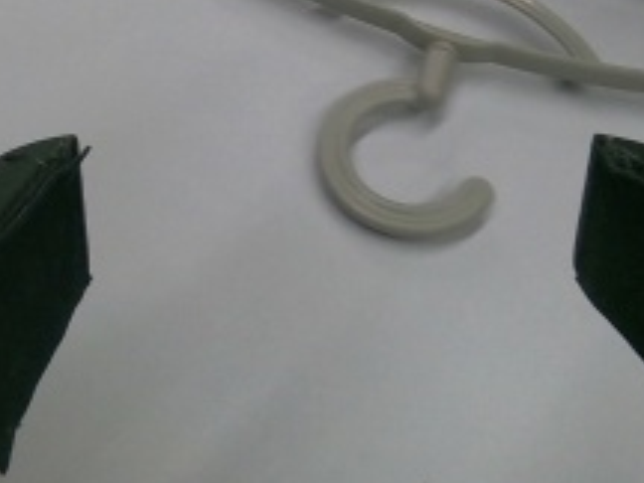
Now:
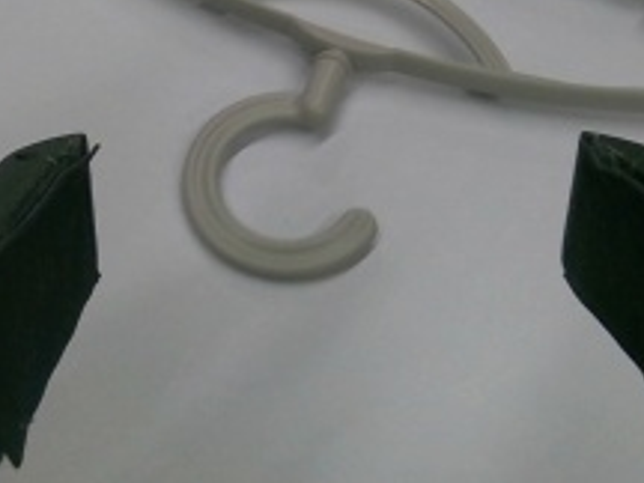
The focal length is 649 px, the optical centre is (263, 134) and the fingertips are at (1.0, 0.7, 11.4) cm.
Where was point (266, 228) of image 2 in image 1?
[397, 194]
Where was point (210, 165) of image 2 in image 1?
[340, 141]
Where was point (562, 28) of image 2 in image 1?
[643, 25]
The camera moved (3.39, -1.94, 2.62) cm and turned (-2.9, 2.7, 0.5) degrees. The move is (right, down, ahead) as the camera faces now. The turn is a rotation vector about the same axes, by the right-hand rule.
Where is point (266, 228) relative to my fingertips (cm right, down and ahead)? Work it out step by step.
Match in image 1: (397, 194)
Lens distortion: small
Corrected for the turn = (397, 194) rotated by (2.9, -2.7, -0.5) degrees = (365, 160)
Disparity in x = 365 − 266 = 99 px
Pixels from centre = 365 − 263 = 102 px
Depth = (focal length × move right − pixels from centre × move ahead) / disparity = (649 × 3.39 − 102 × 2.62) / 99 = (2200.11 − 267.24) / 99 = 1932.87 / 99 = 19.5 cm
Right of the camera = (x − centre x) × depth / focal length = (266 − 263) × 19.5 / 649 = 0.1 cm
Down from the camera = (y − centre y) × depth / focal length = (228 − 134) × 19.5 / 649 = 2.8 cm
Offset = (right, down, depth) − fingertips = (0.1, 2.8, 19.5) − (1.0, 0.7, 11.4) = (-0.9, 2.1, 8.1) cm
If I closed now, would that point be between the fingertips? no
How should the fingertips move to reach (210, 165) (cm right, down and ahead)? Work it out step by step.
Match in image 1: (340, 141)
Lens distortion: small
Corrected for the turn = (340, 141) rotated by (2.9, -2.7, -0.5) degrees = (309, 108)
Disparity in x = 309 − 210 = 99 px
Pixels from centre = 309 − 263 = 46 px
Depth = (focal length × move right − pixels from centre × move ahead) / disparity = (649 × 3.39 − 46 × 2.62) / 99 = (2200.11 − 120.52) / 99 = 2079.59 / 99 = 21.0 cm
Right of the camera = (x − centre x) × depth / focal length = (210 − 263) × 21.0 / 649 = -1.7 cm
Down from the camera = (y − centre y) × depth / focal length = (165 − 134) × 21.0 / 649 = 1.0 cm
Offset = (right, down, depth) − fingertips = (-1.7, 1.0, 21.0) − (1.0, 0.7, 11.4) = (-2.7, 0.3, 9.6) cm
If I closed now, would that point be between the fingertips? no
